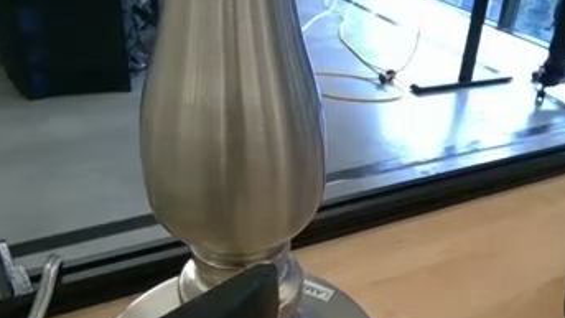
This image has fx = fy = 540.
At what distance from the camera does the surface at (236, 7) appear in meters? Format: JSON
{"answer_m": 0.14}
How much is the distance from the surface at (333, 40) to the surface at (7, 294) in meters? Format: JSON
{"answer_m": 3.50}
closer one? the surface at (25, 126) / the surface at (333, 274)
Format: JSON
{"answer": "surface at (333, 274)"}
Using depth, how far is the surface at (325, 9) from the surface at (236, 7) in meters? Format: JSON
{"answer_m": 4.36}
